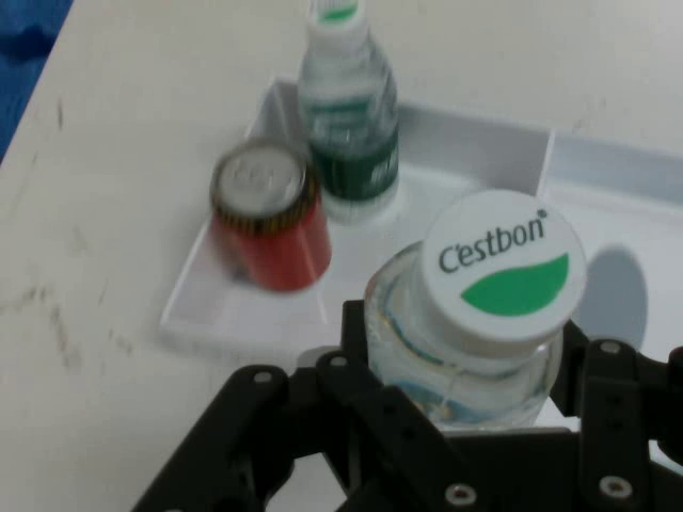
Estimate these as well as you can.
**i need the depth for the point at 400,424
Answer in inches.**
~4.3 in

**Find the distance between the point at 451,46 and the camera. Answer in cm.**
~54.3 cm

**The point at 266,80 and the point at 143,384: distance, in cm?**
~26.4 cm

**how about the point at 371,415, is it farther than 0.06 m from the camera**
yep

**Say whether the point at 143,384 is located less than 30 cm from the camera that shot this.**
nope

